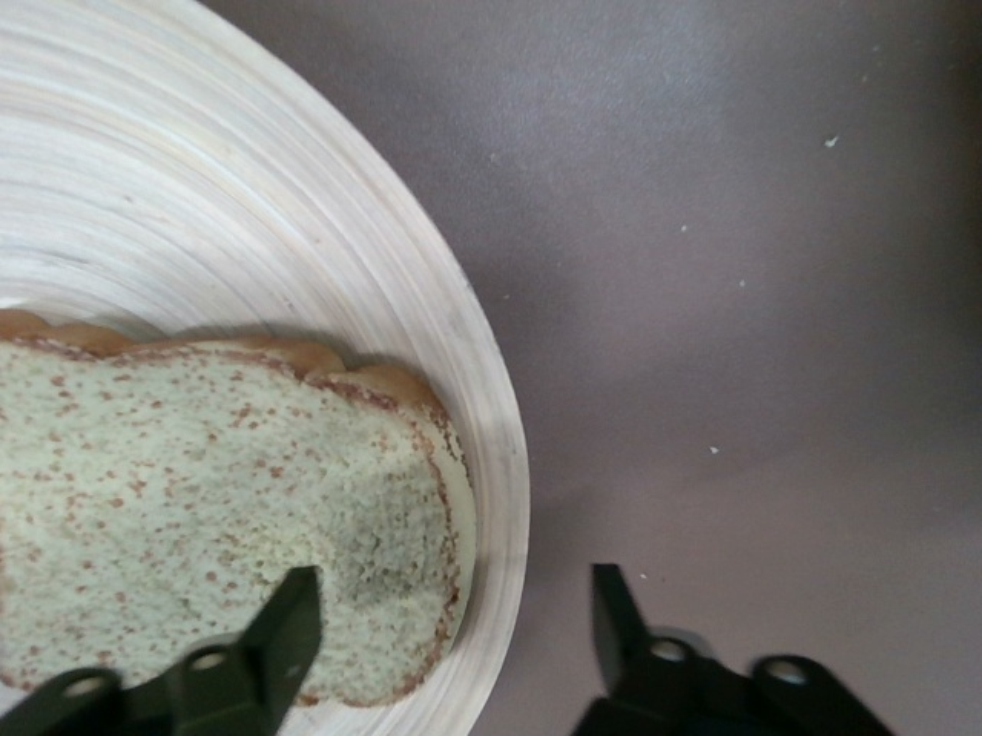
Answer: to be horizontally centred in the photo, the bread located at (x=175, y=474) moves right.
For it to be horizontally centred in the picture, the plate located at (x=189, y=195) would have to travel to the right.
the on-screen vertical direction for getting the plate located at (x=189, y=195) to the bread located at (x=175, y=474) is down
